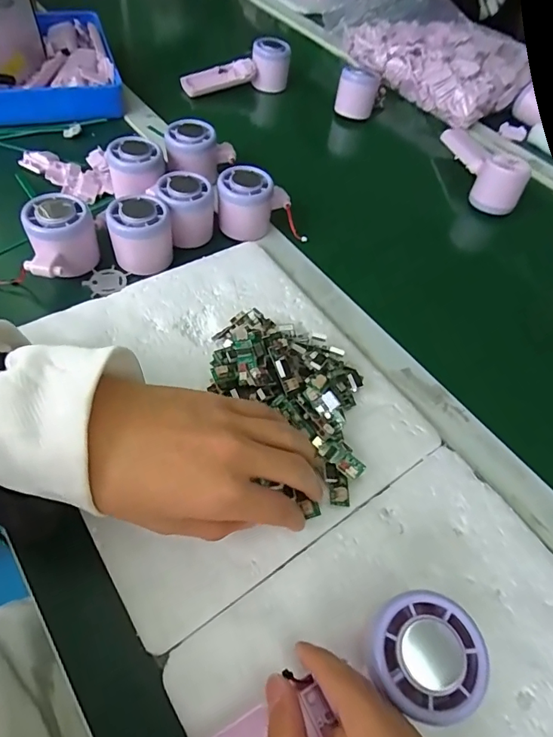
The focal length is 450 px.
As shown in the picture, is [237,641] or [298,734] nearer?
[298,734]

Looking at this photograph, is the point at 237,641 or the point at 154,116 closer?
the point at 237,641

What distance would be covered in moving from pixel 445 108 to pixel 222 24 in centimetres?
92.1

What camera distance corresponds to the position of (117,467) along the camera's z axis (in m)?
0.213

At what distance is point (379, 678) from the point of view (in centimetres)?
21.5

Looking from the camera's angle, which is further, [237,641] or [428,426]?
[428,426]

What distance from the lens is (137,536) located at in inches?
11.12

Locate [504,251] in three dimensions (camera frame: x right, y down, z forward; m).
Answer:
(0.291, -0.149, 0.573)

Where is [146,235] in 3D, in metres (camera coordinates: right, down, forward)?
(-0.115, -0.118, 0.398)

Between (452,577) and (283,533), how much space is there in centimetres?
11.5

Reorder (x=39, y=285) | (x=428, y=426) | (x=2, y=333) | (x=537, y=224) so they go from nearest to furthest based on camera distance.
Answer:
1. (x=2, y=333)
2. (x=428, y=426)
3. (x=39, y=285)
4. (x=537, y=224)

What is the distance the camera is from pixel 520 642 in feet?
0.904

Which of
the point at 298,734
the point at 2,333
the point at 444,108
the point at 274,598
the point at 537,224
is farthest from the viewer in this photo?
the point at 444,108

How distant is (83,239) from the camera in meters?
0.393

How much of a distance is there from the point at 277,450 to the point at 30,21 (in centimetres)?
63.5

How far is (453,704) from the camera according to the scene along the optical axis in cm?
20.9

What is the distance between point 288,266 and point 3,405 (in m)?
0.309

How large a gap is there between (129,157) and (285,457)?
1.181 ft

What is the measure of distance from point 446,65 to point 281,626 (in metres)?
0.765

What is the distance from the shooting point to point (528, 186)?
1.780 feet

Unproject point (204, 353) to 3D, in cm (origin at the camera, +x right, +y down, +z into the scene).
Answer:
(-6.0, -1.2, 37.5)

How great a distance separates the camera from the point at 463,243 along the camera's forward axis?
60.3 centimetres

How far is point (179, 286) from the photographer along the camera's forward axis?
0.415 m
